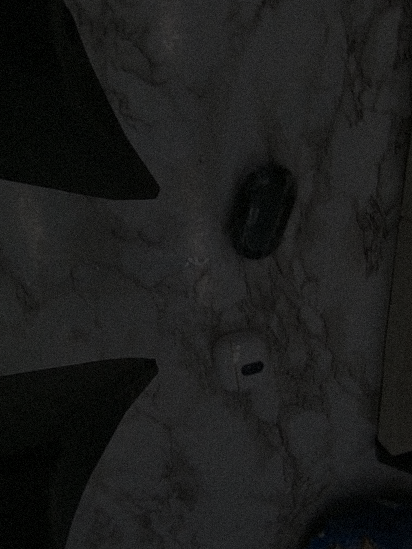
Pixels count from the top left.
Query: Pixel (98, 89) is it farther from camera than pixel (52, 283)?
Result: no
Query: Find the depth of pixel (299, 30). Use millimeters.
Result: around 259 mm
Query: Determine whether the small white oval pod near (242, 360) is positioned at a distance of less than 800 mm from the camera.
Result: yes
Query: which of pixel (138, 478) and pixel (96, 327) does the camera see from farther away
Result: pixel (138, 478)
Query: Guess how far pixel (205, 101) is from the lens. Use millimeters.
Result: around 268 mm
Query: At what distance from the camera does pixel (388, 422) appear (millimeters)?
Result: around 389 mm
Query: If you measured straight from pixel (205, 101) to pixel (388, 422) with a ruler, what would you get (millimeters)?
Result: around 326 mm
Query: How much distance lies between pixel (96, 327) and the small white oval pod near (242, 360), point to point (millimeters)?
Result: around 118 mm
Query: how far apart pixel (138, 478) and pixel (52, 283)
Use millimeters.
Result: around 226 mm
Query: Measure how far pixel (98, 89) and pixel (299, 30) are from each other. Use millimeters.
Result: around 213 mm
